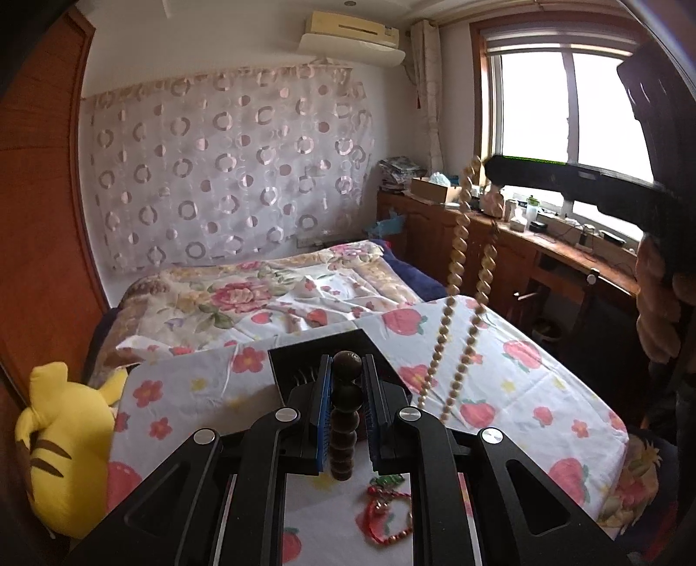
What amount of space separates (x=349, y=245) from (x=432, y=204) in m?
0.706

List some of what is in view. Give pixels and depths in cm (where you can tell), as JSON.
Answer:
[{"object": "dark bead bracelet", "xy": [346, 418]}, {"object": "strawberry-print sheet", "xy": [522, 348], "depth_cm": 39.1}, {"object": "black box", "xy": [304, 348], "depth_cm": 32.9}, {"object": "window", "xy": [565, 96]}]

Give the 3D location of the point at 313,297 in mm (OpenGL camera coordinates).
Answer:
(-134, -4, -1047)

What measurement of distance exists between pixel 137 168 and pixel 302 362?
78.90 inches

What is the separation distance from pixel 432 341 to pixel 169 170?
199.3 cm

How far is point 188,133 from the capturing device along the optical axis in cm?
138.1

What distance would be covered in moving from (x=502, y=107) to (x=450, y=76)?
0.520m

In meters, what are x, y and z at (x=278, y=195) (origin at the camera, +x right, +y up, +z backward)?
(-0.532, 0.778, -1.918)

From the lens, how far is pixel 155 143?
50.79 inches

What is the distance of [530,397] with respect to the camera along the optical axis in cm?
29.8

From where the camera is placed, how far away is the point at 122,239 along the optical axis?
1.463 meters

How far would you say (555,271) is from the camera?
3.460ft

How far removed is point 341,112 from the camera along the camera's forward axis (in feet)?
5.833

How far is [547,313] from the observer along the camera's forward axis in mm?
1387

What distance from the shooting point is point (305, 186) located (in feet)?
6.464

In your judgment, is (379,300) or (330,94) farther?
(330,94)

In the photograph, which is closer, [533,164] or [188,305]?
[533,164]

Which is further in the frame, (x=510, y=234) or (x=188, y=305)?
(x=510, y=234)
